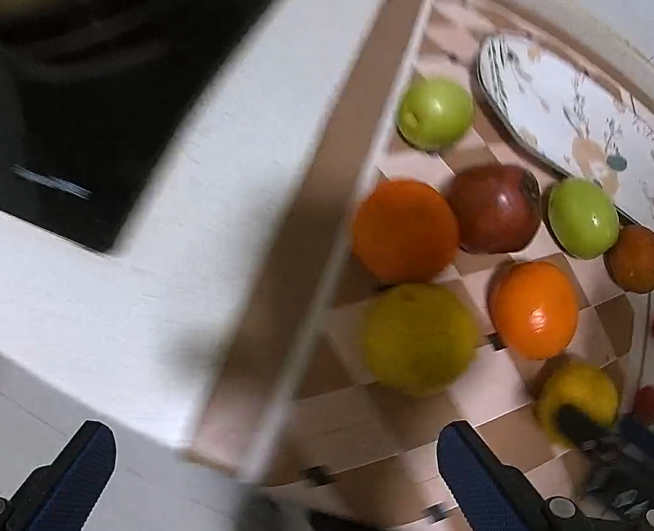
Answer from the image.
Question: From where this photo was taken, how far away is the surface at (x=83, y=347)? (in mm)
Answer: 215mm

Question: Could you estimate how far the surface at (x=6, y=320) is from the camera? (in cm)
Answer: 21.2cm

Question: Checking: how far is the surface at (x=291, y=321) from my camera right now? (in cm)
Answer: 23.4cm

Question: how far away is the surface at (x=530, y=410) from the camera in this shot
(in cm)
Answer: 23.3cm

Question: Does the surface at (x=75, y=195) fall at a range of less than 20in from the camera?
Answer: yes

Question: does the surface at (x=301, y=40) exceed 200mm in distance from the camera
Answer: yes

